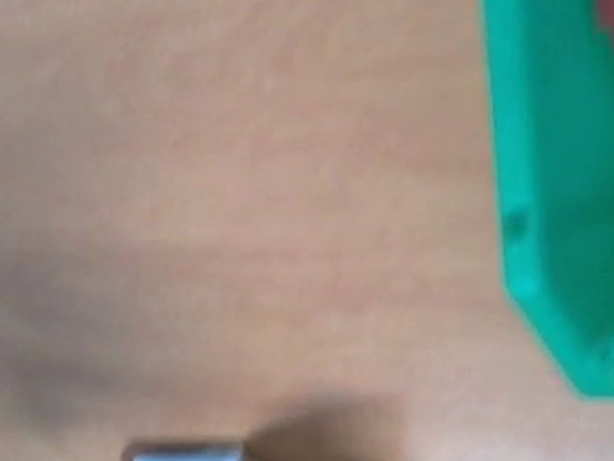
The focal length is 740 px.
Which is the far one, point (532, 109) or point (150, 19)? Point (150, 19)
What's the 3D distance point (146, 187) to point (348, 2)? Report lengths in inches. 5.4 inches
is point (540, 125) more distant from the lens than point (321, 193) No
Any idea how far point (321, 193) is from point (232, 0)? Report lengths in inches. 3.7 inches
